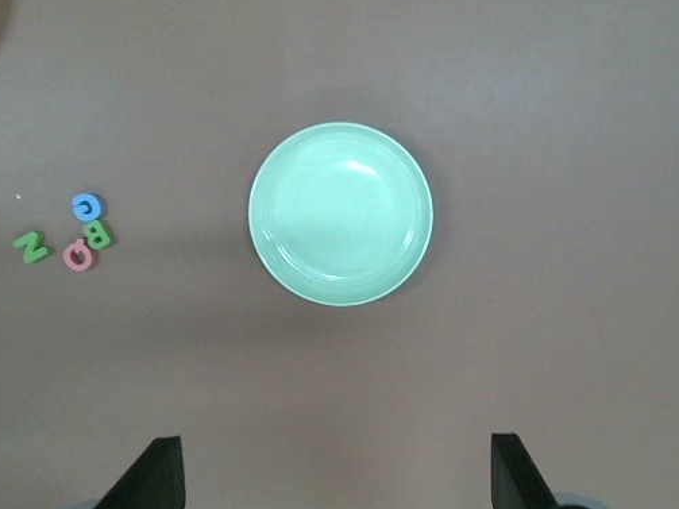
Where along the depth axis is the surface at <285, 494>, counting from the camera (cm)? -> 66.0 centimetres
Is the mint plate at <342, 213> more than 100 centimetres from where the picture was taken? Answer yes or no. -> no
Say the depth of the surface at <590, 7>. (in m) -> 0.522 metres
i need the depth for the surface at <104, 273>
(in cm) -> 62.5 centimetres
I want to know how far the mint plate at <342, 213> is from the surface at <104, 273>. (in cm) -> 28.8 centimetres
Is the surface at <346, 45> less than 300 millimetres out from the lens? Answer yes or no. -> no
